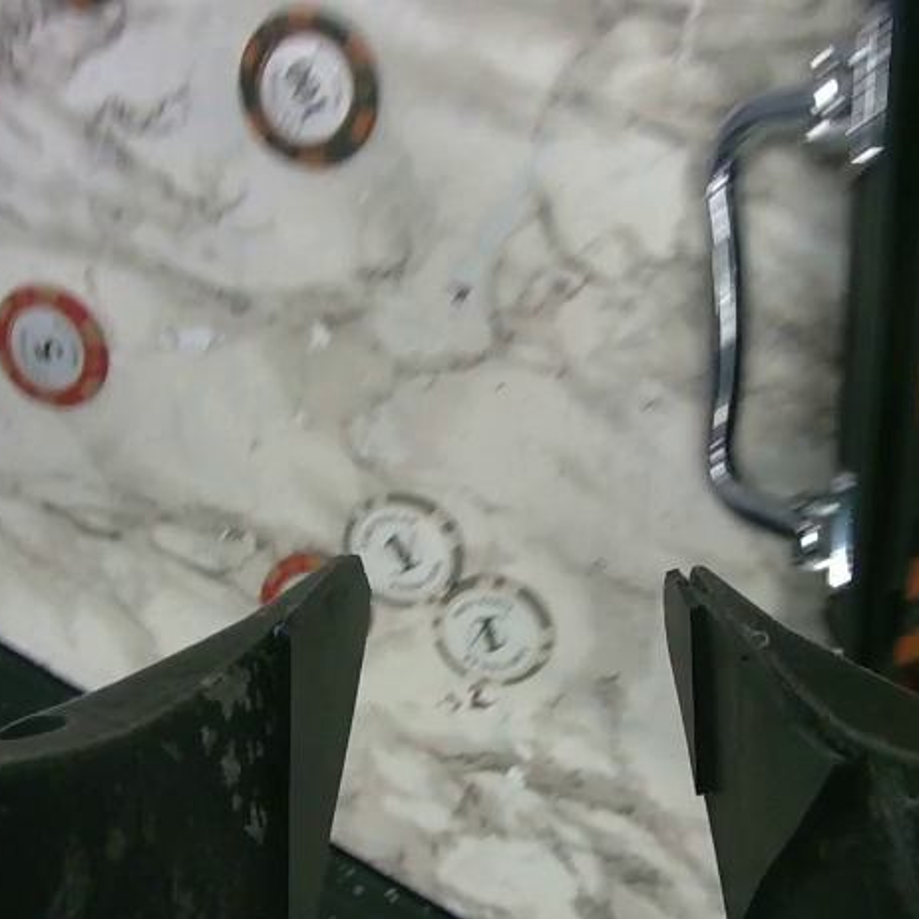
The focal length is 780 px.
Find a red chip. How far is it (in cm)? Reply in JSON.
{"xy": [50, 343], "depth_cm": 25.3}
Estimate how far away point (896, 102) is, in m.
0.164
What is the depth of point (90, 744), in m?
0.069
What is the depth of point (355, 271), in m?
0.230
